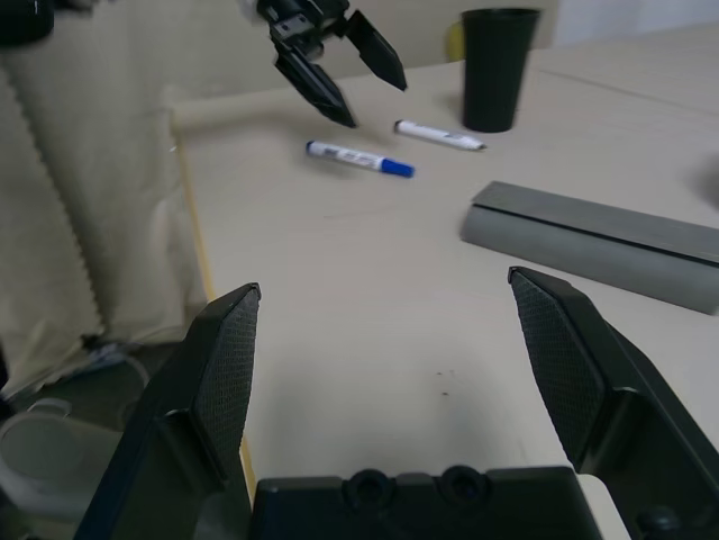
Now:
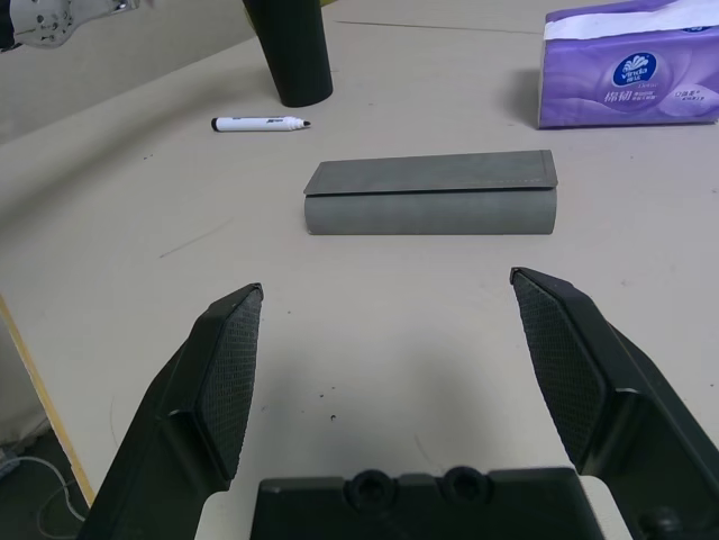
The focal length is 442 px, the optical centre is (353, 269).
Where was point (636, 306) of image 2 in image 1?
out of view
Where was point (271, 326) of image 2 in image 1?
[408, 303]
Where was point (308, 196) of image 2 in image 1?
[474, 205]
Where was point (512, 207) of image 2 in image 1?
[680, 275]
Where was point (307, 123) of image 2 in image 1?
[483, 146]
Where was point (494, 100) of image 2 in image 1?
[683, 177]
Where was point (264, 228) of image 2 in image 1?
[420, 223]
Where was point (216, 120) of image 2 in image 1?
[399, 122]
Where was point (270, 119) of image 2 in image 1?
[448, 134]
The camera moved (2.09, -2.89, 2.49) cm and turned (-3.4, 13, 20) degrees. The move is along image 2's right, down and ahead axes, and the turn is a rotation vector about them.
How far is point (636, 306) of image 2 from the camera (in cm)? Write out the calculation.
In image 1: out of view, so can't triangulate
Estimated depth: about 21.1 cm
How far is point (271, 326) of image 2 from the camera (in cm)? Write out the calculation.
In image 1: (408, 303)
Lens distortion: small
Without the rotation = (408, 303) rotated by (3.4, -13, -20) degrees = (313, 274)
Disparity in y = 274 - 326 = -52 px
Pixels from centre = 274 - 269 = 5 px
Depth = (focal length * move down - pixels from centre * move ahead) / disparity = (442 * (-2.89) - 5 * 2.49) / (-52) = (-1277.38 - 12.45) / (-52) = -1289.83 / (-52) = 24.8 cm
